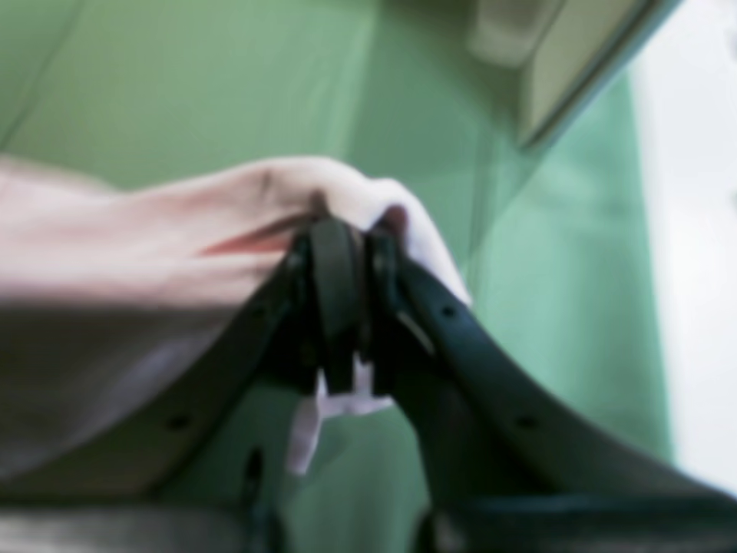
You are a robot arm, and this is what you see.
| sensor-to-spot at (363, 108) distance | 0.376 m |
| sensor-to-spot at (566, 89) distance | 0.347 m |
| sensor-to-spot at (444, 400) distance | 0.073 m |
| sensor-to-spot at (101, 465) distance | 0.049 m |
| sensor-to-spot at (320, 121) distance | 0.363 m |
